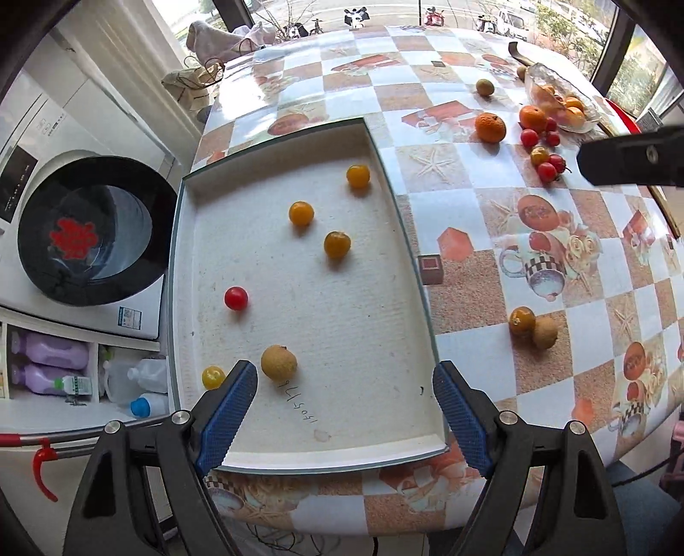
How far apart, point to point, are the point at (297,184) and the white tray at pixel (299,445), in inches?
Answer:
9.3
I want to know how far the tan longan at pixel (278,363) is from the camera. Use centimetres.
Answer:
18.0
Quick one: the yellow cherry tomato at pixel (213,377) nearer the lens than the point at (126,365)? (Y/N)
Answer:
Y
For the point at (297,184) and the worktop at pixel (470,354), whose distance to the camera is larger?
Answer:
point at (297,184)
